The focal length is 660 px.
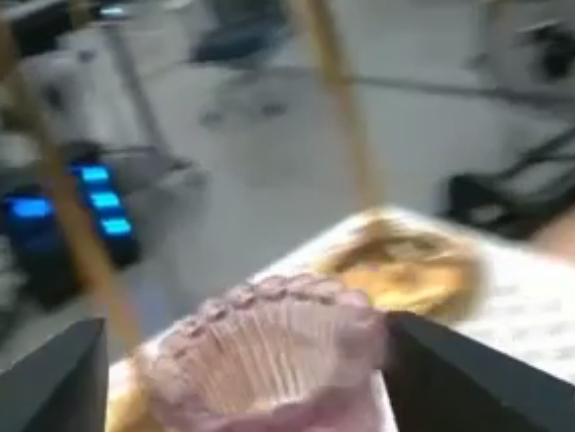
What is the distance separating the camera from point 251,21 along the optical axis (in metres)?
3.568

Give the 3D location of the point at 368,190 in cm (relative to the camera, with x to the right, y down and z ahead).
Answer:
(2.7, -0.9, 24.1)

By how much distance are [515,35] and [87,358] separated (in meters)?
2.435

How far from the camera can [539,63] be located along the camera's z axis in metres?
2.282

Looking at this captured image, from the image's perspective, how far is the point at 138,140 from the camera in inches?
128.35

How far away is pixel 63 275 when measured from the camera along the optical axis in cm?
231.4

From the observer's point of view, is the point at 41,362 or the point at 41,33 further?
the point at 41,33

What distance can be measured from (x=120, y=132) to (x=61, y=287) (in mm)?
1244

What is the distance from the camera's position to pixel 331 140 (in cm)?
299.7

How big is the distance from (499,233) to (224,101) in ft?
11.410

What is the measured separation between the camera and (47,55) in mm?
2578

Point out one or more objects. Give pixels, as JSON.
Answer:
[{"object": "pink glass vase", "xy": [273, 382]}]

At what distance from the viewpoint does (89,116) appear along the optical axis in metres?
2.678

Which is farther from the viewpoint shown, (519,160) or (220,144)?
(220,144)

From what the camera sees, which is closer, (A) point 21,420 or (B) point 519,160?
(A) point 21,420

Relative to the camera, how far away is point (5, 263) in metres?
2.421

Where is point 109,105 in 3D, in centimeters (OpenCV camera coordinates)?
(-95.3, -59.1, 339.9)

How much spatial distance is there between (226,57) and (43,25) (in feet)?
3.838
